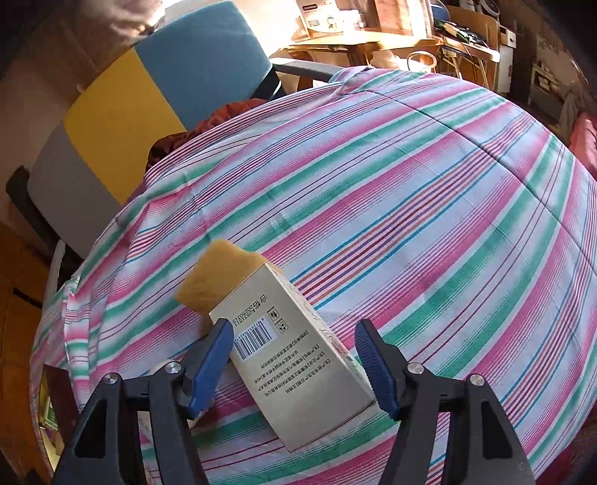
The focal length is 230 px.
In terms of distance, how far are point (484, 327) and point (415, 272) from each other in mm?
71

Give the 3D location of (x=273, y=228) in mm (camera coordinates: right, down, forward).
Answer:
(-19, -30, 213)

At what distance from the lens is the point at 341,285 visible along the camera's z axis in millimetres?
169

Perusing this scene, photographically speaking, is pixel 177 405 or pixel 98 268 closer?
pixel 177 405

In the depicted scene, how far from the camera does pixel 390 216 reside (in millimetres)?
183

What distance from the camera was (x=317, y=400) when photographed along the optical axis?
0.088m

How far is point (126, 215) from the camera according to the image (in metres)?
0.261

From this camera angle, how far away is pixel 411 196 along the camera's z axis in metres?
0.184

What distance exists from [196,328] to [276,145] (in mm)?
239

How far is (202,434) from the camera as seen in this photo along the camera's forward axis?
0.138 meters

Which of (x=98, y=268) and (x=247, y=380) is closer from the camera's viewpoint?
(x=247, y=380)

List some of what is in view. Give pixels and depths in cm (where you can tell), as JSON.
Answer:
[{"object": "beige carton", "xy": [298, 372], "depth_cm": 9.7}, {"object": "yellow sponge", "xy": [220, 278], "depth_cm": 15.9}, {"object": "cluttered wooden desk", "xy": [373, 37]}]

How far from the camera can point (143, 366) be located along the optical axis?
0.598 ft

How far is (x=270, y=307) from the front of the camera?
0.384 ft

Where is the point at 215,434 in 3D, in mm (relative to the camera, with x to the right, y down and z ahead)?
(-62, 138, 137)

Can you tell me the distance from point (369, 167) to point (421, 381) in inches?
8.17

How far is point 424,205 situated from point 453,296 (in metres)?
0.085

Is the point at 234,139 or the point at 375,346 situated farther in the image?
the point at 234,139
